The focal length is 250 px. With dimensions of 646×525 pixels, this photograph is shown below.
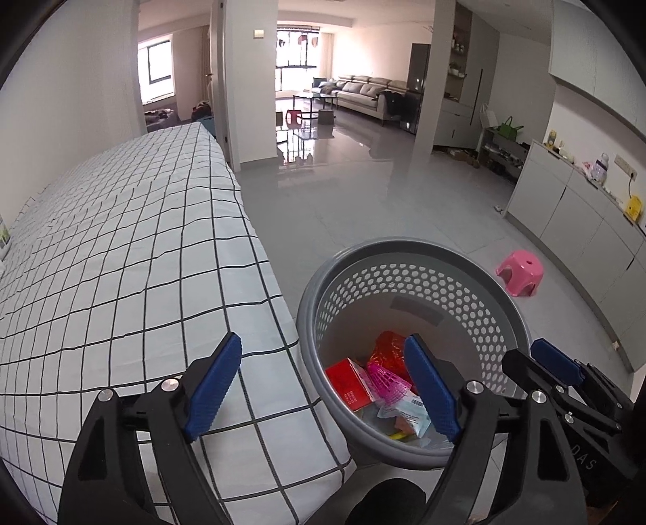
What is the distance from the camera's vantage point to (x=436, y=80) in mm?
2214

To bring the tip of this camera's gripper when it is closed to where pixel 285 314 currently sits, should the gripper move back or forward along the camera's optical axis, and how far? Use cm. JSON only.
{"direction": "forward", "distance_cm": 6.2}

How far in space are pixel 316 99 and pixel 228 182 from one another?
5.435 metres

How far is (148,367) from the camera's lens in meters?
0.144

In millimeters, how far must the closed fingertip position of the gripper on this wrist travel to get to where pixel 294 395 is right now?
54

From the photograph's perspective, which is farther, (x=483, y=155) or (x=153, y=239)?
(x=483, y=155)

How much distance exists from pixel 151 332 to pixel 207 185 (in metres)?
0.257

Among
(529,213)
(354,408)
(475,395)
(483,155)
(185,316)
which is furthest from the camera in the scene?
(483,155)

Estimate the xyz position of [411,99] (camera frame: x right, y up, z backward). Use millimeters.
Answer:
(1500, 2906, -3298)

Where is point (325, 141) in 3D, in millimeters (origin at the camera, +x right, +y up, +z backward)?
(26, 1622, -2834)

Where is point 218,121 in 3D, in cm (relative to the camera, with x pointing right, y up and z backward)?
(-112.2, 159.5, -214.0)

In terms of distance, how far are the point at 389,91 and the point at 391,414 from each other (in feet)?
15.341

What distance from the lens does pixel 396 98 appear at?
3.395m

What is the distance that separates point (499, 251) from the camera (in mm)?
1495

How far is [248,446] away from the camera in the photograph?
117 millimetres

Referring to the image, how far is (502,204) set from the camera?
2070 mm

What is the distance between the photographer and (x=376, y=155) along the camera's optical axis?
257.8 centimetres

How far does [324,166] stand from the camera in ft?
7.281

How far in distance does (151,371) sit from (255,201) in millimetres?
1702

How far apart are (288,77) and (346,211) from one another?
5694mm

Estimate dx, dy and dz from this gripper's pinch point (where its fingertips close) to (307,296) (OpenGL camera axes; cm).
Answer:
(-1.5, 1.1, -9.8)

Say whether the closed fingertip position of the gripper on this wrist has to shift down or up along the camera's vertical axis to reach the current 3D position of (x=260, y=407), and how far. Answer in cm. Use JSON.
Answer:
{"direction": "down", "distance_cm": 5.2}

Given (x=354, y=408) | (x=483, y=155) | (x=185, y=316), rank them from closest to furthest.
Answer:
(x=185, y=316) < (x=354, y=408) < (x=483, y=155)

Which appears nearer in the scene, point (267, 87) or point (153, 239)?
point (153, 239)

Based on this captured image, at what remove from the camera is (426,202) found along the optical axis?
1875 mm

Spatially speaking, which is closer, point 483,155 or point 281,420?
point 281,420

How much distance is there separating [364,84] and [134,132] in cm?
485.4
